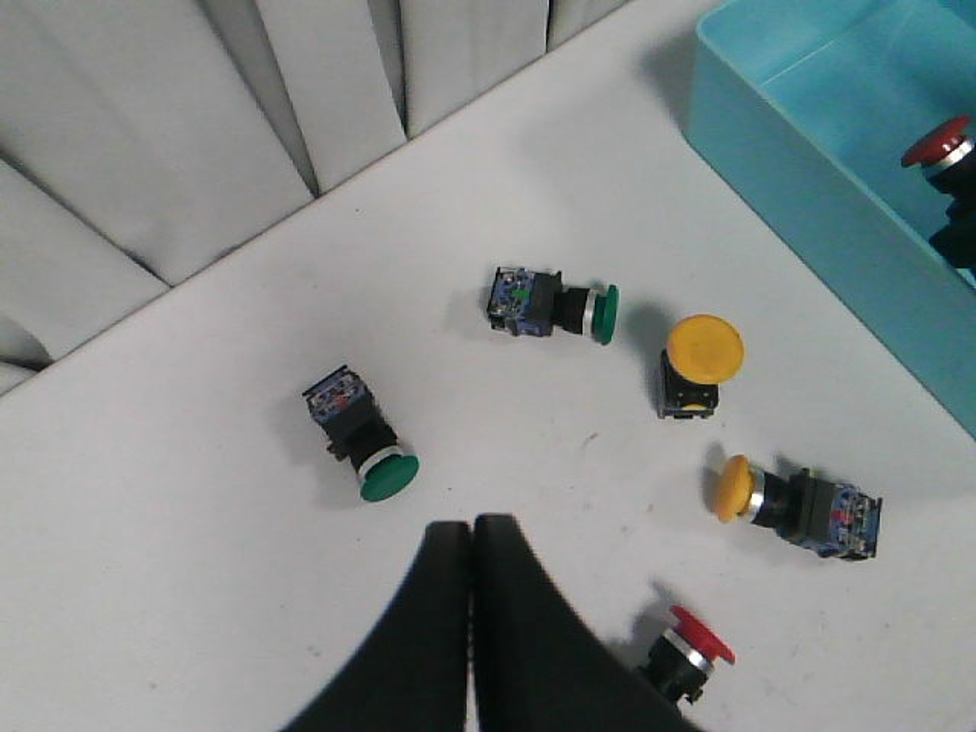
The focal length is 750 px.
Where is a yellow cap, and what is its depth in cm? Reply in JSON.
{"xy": [706, 351], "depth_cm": 38.5}
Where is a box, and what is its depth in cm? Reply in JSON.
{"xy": [815, 92], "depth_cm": 51.5}
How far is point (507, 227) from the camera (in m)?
0.51
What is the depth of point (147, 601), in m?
0.43
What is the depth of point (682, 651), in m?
0.38
